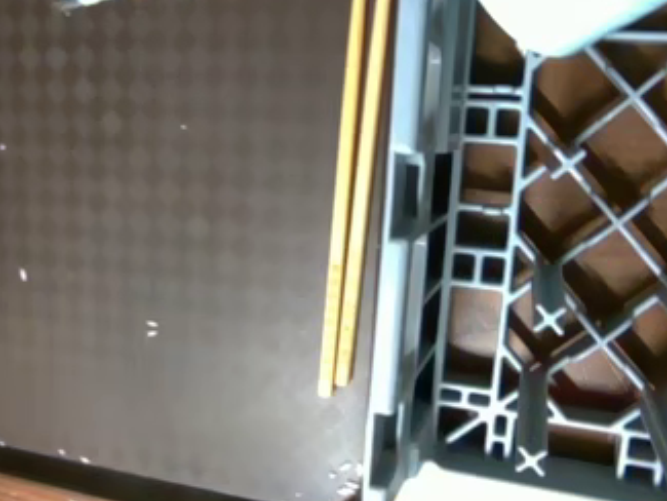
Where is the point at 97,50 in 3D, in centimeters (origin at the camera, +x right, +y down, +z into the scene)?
(-12.8, -10.9, 36.0)

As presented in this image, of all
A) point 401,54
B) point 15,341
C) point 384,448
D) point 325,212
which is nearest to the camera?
point 401,54

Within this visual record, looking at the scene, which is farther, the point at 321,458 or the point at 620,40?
the point at 321,458

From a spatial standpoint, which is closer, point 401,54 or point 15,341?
point 401,54

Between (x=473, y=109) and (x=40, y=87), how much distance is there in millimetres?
242

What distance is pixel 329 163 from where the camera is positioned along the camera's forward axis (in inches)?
13.14

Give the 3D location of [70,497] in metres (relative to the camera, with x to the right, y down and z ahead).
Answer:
(-0.166, 0.156, 0.423)

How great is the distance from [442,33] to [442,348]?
5.87 inches

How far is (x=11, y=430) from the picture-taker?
0.426 meters

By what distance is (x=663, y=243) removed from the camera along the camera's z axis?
29.7cm

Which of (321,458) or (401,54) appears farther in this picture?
(321,458)

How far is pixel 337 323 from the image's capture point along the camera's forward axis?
345mm

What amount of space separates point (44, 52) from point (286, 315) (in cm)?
20.0

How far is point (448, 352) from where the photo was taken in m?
0.330

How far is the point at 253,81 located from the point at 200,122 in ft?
0.122

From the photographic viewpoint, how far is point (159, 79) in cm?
35.2

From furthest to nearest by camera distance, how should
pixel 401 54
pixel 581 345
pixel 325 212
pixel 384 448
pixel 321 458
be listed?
pixel 321 458 → pixel 325 212 → pixel 581 345 → pixel 384 448 → pixel 401 54

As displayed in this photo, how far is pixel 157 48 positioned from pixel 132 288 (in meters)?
0.133

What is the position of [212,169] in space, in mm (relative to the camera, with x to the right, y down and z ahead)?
(-64, -43, 353)

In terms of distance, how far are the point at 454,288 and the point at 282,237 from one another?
0.303 ft

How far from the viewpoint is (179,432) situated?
389 millimetres

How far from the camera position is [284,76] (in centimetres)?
33.3

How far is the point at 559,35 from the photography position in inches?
8.38
